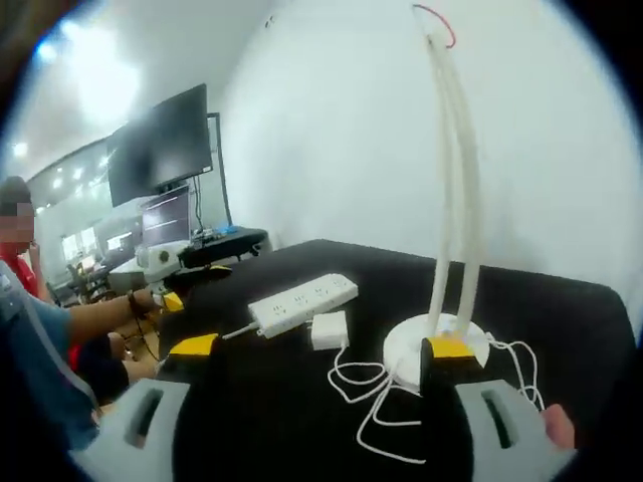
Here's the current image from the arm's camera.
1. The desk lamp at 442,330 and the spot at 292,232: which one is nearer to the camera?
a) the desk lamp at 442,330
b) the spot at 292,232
a
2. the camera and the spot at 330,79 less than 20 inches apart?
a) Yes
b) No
b
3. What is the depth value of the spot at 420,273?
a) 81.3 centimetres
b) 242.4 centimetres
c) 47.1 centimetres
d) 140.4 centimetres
c
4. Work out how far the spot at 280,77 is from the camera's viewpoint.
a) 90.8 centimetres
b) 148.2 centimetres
a
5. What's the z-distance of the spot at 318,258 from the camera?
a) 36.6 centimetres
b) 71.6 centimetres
b
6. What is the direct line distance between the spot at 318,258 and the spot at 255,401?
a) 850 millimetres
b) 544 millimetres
b
